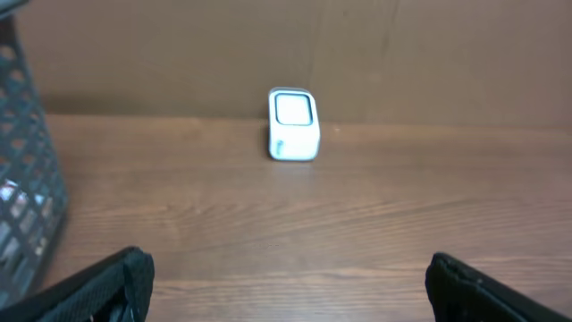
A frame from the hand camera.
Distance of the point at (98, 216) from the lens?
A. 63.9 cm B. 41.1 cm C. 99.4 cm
B.
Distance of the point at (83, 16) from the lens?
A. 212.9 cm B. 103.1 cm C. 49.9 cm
C.
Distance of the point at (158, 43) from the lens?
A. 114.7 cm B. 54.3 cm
B.
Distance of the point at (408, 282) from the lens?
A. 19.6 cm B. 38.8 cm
B.
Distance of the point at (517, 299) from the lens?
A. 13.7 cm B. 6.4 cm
B.
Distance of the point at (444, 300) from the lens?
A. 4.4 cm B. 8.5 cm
B.
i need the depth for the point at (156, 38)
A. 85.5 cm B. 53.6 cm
B.
